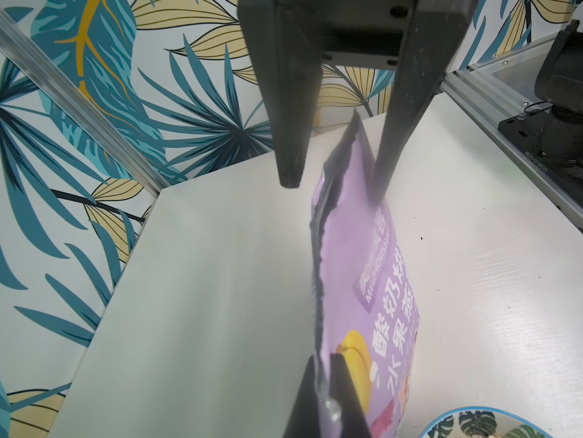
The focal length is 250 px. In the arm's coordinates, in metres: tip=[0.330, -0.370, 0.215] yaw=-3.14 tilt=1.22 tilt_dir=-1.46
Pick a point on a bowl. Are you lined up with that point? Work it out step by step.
Bowl: at (470, 421)
Going straight down, the gripper lands at: (325, 362)
Gap right in the picture: about 0.067 m
Gap up in the picture: about -0.005 m
Picture right, in the arm's axes = (cos(yaw), sin(yaw)) = (cos(-3.14), sin(-3.14)) = (-1.000, -0.002)
Picture up, in the arm's axes = (-sin(yaw), cos(yaw)) = (0.002, -1.000)
Move = gap right * picture right + gap up * picture up = 0.067 * (-1.000, -0.002) + (-0.005) * (0.002, -1.000) = (-0.067, 0.005) m
Goal = tip + move = (0.330, -0.370) + (-0.067, 0.005) = (0.263, -0.365) m
Length of the move = sqrt((-0.067)^2 + 0.005^2) = 0.067 m
Lined up (within 0.02 m)? 0.067 >= 0.02, so no
